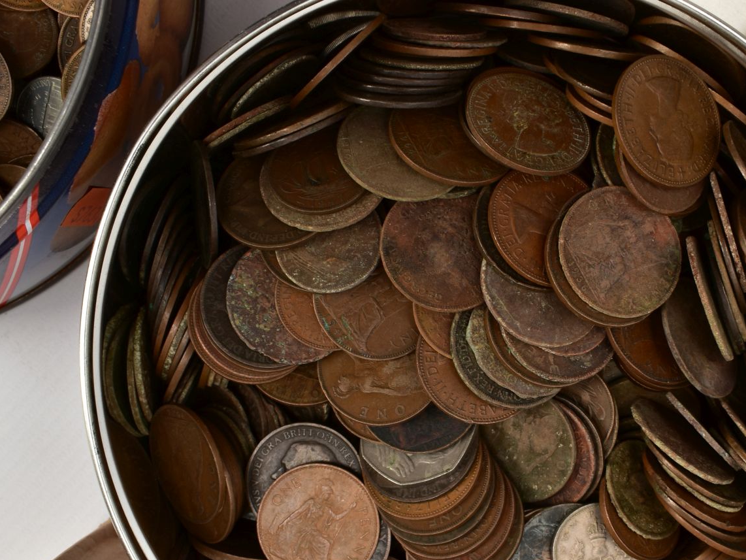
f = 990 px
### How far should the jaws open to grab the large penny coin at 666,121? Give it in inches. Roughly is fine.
Roughly 1 inch

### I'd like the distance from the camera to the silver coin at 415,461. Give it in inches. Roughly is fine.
Roughly 9 inches

